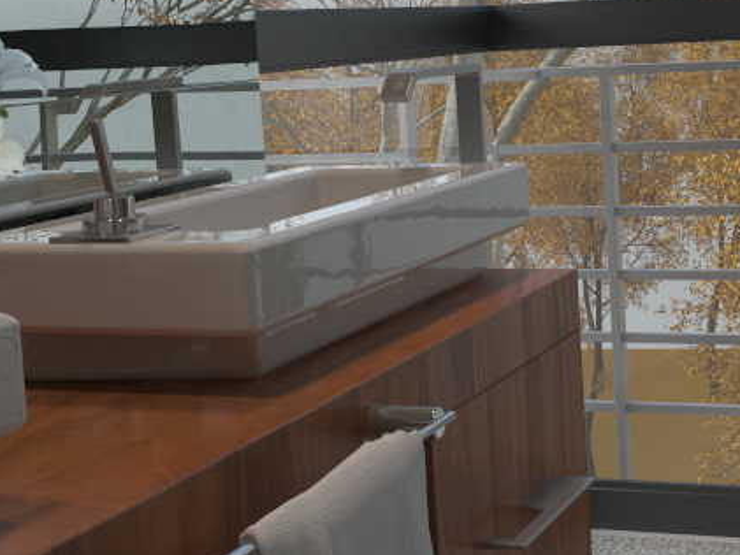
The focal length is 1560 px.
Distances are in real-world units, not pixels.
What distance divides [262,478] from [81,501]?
19 centimetres

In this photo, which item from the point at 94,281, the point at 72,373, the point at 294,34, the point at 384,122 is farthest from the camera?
the point at 384,122

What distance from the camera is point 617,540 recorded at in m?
3.14

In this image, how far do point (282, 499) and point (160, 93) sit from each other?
80 cm

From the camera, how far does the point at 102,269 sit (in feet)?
4.97

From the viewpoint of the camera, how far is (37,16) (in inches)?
70.3

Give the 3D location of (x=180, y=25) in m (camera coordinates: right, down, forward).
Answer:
(-0.25, -0.33, 2.07)

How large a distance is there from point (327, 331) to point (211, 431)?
329mm

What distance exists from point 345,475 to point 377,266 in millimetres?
405

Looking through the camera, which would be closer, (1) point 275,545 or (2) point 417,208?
(1) point 275,545

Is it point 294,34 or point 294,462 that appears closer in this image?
point 294,462

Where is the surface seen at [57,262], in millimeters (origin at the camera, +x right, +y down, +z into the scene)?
(-295, -16, 1535)

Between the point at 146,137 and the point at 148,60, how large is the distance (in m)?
0.10

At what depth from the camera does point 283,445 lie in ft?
4.55

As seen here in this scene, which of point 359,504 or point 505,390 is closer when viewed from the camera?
point 359,504

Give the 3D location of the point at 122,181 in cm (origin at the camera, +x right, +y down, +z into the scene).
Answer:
(-30, -12, 197)

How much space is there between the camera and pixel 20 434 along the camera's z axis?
56.1 inches

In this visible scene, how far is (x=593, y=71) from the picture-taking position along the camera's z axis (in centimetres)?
772

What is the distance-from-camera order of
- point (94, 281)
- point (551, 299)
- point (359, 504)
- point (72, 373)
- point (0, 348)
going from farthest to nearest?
point (551, 299) > point (72, 373) > point (94, 281) > point (359, 504) > point (0, 348)

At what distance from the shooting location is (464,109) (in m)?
2.29

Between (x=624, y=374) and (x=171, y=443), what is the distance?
6.35 m

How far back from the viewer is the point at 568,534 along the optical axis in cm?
207

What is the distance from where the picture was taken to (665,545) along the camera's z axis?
3.09m
